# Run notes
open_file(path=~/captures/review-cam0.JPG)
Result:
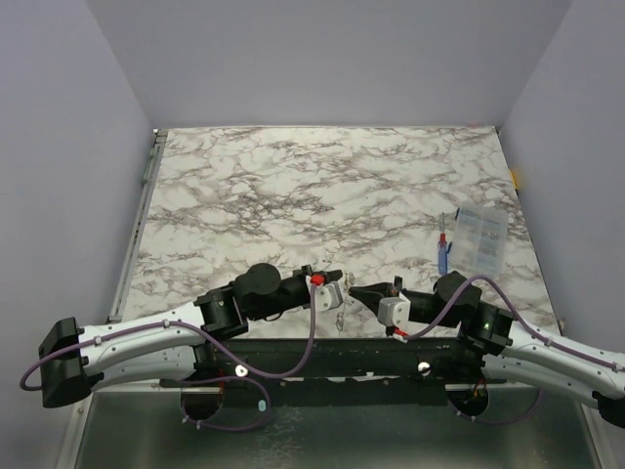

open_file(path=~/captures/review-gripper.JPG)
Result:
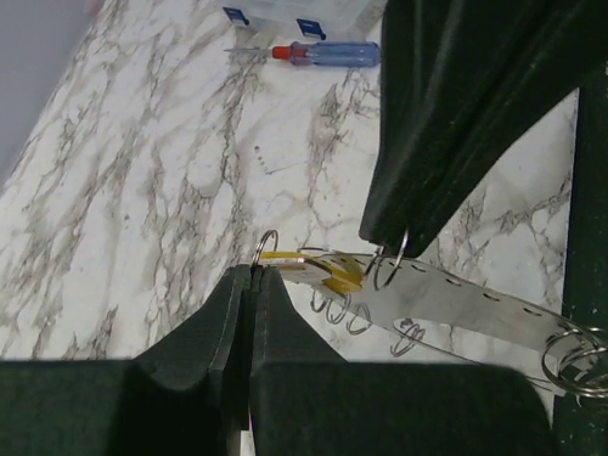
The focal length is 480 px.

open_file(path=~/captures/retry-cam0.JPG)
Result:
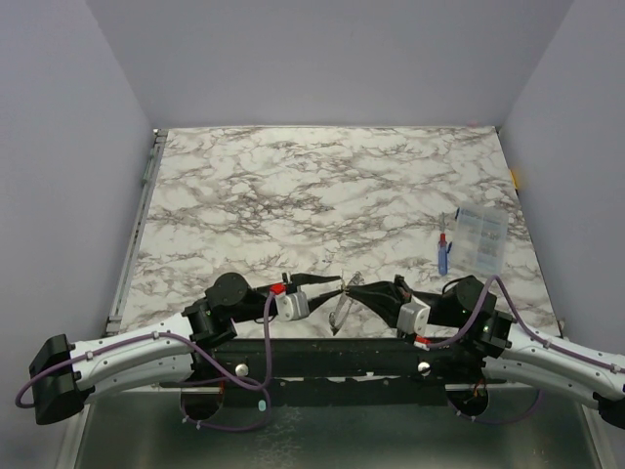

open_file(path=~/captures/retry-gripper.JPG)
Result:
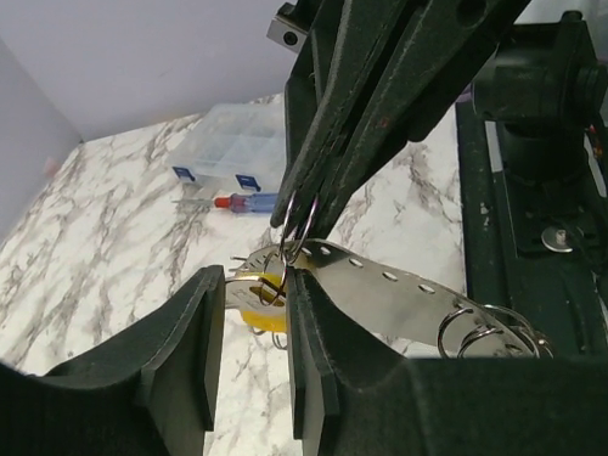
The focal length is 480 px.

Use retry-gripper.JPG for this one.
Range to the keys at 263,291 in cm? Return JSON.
{"answer_cm": 15.0}
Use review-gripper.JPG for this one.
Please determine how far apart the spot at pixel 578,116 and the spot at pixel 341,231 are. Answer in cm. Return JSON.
{"answer_cm": 19.6}
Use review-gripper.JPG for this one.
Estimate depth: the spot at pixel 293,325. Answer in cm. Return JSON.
{"answer_cm": 9.9}
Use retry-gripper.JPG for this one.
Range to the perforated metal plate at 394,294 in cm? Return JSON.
{"answer_cm": 15.8}
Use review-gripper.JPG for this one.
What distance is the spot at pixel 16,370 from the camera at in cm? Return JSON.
{"answer_cm": 3.3}
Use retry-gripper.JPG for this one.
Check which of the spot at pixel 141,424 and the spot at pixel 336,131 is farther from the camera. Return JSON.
{"answer": "spot at pixel 336,131"}
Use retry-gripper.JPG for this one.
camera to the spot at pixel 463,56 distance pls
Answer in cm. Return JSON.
{"answer_cm": 16.1}
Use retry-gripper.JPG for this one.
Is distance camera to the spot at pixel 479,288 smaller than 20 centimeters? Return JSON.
{"answer": false}
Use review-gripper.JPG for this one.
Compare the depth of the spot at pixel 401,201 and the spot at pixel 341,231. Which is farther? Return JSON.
{"answer": "spot at pixel 341,231"}
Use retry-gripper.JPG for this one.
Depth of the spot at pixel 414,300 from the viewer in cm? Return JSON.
{"answer_cm": 15.9}
